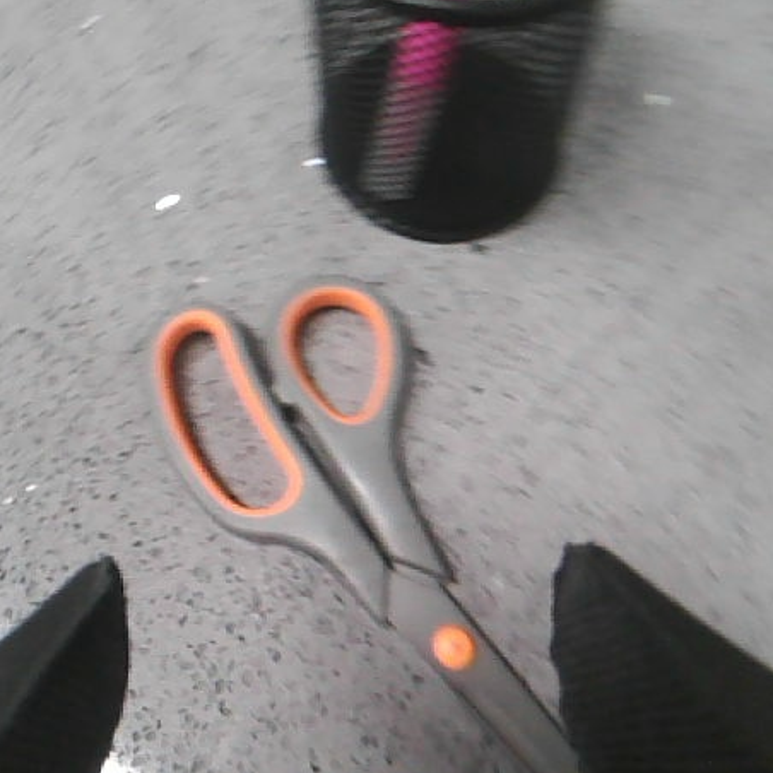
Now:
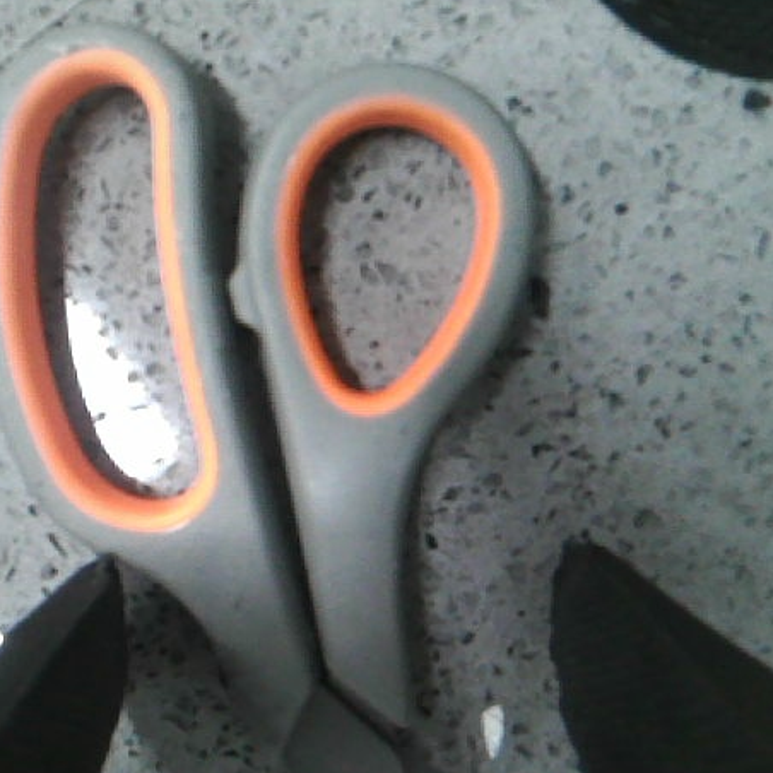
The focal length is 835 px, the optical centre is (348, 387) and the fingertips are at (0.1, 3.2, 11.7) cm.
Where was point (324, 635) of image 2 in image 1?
[382, 539]
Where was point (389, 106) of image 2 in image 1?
[320, 295]
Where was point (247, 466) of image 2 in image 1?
[313, 468]
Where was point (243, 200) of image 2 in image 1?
[268, 357]
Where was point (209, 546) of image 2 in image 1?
[307, 511]
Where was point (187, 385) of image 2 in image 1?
[271, 440]
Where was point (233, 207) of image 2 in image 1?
[264, 363]
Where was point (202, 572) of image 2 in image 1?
[308, 524]
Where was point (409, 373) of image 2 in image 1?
[370, 402]
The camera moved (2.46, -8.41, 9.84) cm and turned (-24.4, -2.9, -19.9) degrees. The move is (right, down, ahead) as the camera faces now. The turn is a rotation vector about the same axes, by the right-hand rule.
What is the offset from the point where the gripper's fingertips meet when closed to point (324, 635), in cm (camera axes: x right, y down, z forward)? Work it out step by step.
Match in image 1: (382, 539)
Lens distortion: small
Corrected for the turn = (382, 539) rotated by (24.4, 2.9, 19.9) degrees = (433, 195)
Disparity in y = 195 - 635 = -440 px
Pixels from centre = 195 - 387 = -192 px
Depth = (focal length * move down - pixels from centre * move ahead) / disparity = (835 * (-8.41) - (-192) * 9.84) / (-440) = (-7022.35 - (-1889.28)) / (-440) = -5133.07 / (-440) = 11.7 cm
Right of the camera = (x - centre x) * depth / focal length = (324 - 348) * 11.7 / 835 = -0.3 cm
Down from the camera = (y - centre y) * depth / focal length = (635 - 387) * 11.7 / 835 = 3.5 cm
From the fingertips = (right, down, depth) - fingertips = (-0.3, 3.5, 11.7) - (0.1, 3.2, 11.7) = (-0.4, 0.3, 0.0) cm
Between the fingers? yes
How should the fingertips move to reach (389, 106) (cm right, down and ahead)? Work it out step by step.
Match in image 1: (320, 295)
Lens distortion: small
Corrected for the turn = (320, 295) rotated by (24.4, 2.9, 19.9) degrees = (468, -98)
Disparity in y = -98 - 106 = -204 px
Pixels from centre = -98 - 387 = -485 px
Depth = (focal length * move down - pixels from centre * move ahead) / disparity = (835 * (-8.41) - (-485) * 9.84) / (-204) = (-7022.35 - (-4772.4)) / (-204) = -2249.95 / (-204) = 11.0 cm
Right of the camera = (x - centre x) * depth / focal length = (389 - 348) * 11.0 / 835 = 0.5 cm
Down from the camera = (y - centre y) * depth / focal length = (106 - 387) * 11.0 / 835 = -3.7 cm
From the fingertips = (right, down, depth) - fingertips = (0.5, -3.7, 11.0) - (0.1, 3.2, 11.7) = (0.4, -6.9, -0.7) cm
Between the fingers? no
